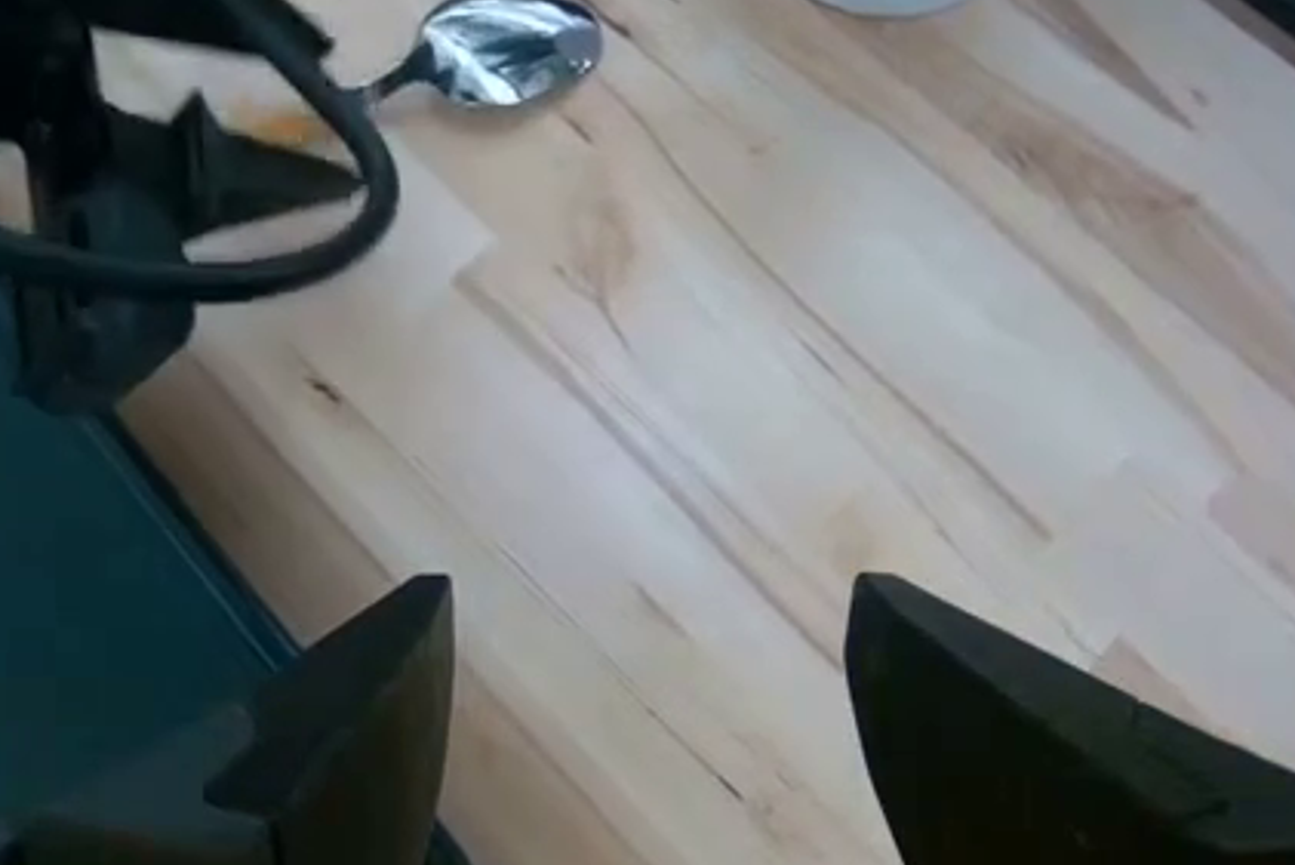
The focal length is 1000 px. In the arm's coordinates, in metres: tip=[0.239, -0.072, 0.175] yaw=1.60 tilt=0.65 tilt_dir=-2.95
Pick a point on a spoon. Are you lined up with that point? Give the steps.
Spoon: at (509, 44)
Spot straight below the gripper: (667, 688)
Offset right in the picture ≈ -0.047 m
Offset up in the picture ≈ 0.209 m
Picture right, in the arm's axes = (cos(yaw), sin(yaw)) = (cos(1.60), sin(1.60)) = (-0.029, 1.000)
Picture up, in the arm's axes = (-sin(yaw), cos(yaw)) = (-1.000, -0.029)
Move = offset right * picture right + offset up * picture up = -0.047 * (-0.029, 1.000) + 0.209 * (-1.000, -0.029) = (-0.208, -0.053) m
Target = tip + move = (0.239, -0.072) + (-0.208, -0.053) = (0.031, -0.125) m
Length of the move = sqrt((-0.208)^2 + (-0.053)^2) = 0.215 m
Lined up (within 0.02 m)? 0.215 >= 0.02, so no
